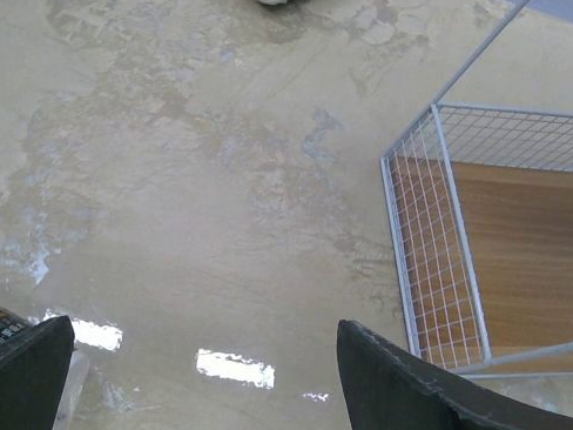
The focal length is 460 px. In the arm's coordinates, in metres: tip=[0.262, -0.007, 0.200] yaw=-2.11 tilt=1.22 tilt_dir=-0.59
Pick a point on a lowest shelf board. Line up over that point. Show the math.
Lowest shelf board: at (530, 219)
Where the gripper would land: (170, 388)
Gap right in the picture ≈ 0.318 m
Gap up in the picture ≈ 0.152 m
Picture right, in the arm's axes = (cos(yaw), sin(yaw)) = (cos(-2.11), sin(-2.11)) = (-0.513, -0.858)
Picture up, in the arm's axes = (-sin(yaw), cos(yaw)) = (0.858, -0.513)
Move = gap right × picture right + gap up × picture up = 0.318 × (-0.513, -0.858) + 0.152 × (0.858, -0.513) = (-0.033, -0.351) m
Target = tip + move = (0.262, -0.007) + (-0.033, -0.351) = (0.229, -0.358) m
Length of the move = √((-0.033)² + (-0.351)²) = 0.353 m
Already lined up (within 0.02 m)? 0.353 ≥ 0.02, so no
